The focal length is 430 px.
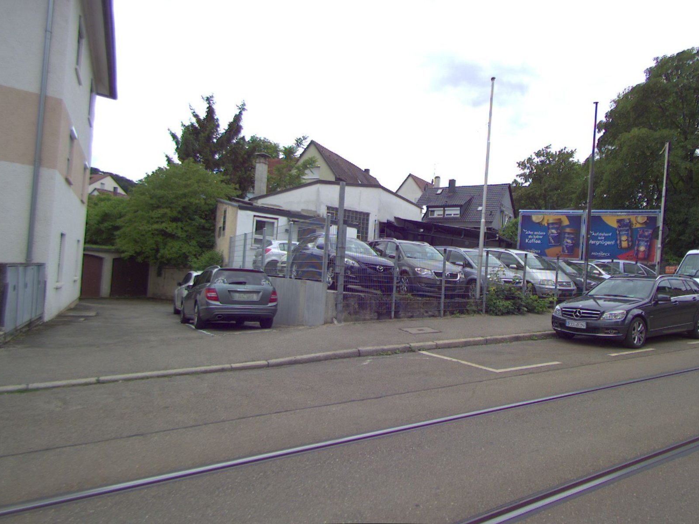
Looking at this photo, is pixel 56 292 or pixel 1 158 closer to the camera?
pixel 1 158

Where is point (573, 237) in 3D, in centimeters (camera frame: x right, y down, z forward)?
(1378, -142, 2556)

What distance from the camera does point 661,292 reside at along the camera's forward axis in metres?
8.74

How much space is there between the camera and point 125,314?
13972 millimetres

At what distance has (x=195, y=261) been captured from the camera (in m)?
20.8

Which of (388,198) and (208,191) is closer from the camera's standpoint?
(208,191)

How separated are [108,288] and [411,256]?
63.9 ft

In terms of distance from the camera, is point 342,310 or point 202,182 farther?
point 202,182

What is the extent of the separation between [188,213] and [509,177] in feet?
136

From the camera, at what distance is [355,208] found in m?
24.7

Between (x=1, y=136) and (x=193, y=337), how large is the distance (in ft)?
22.1

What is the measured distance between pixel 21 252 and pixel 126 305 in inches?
335

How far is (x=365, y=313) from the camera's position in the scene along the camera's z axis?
10.1 metres

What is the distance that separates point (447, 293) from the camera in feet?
40.6

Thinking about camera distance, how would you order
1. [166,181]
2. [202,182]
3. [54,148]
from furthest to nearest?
[202,182], [166,181], [54,148]

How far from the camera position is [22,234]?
34.2 ft

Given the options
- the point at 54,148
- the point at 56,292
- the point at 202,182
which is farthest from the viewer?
the point at 202,182

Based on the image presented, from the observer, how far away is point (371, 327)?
9104 millimetres

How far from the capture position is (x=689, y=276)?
37.2 ft

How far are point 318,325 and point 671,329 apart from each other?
8785 mm

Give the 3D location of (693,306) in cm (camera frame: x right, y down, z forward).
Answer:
(831, 104, 986)

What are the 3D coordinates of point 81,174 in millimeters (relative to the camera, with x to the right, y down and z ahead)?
(-10430, -3296, 17523)

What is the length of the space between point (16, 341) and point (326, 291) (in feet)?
18.1
